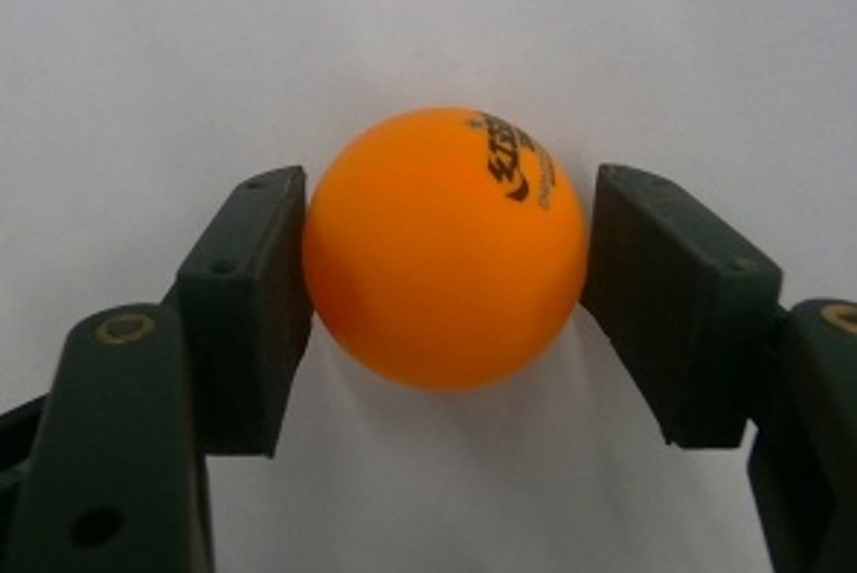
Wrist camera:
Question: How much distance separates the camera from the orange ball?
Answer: about 8 centimetres

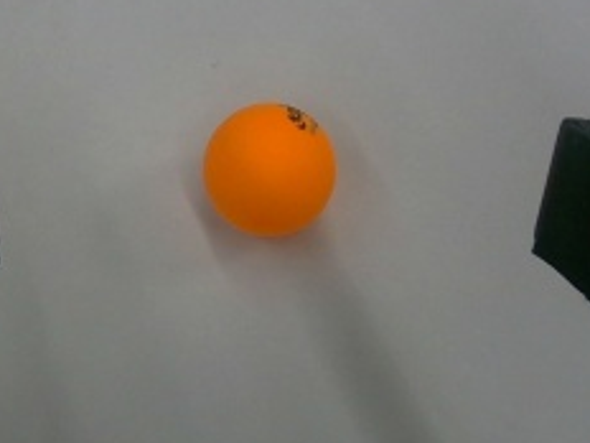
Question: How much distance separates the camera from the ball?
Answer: about 15 centimetres

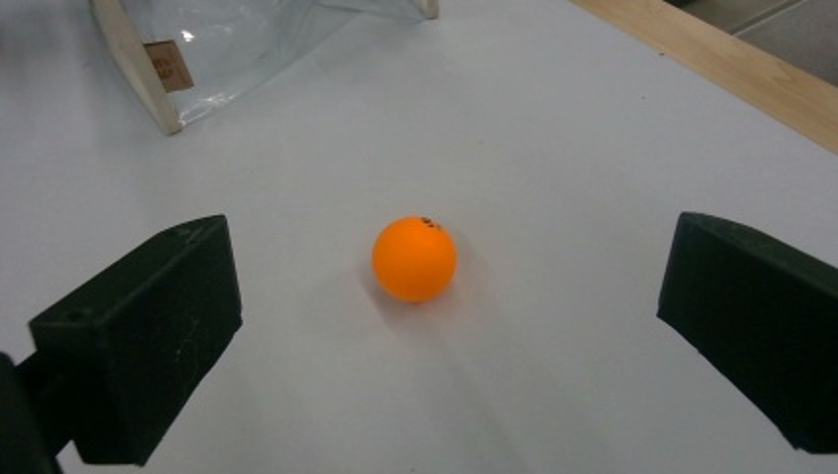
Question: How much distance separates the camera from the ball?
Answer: about 19 centimetres

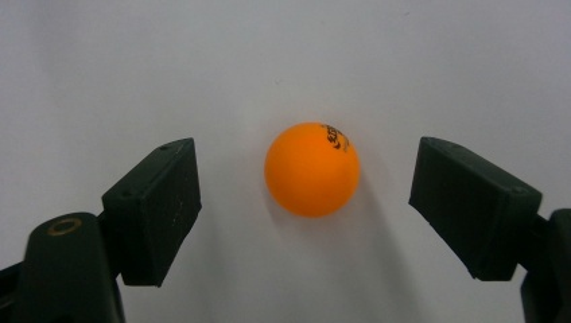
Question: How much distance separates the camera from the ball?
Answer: about 11 centimetres

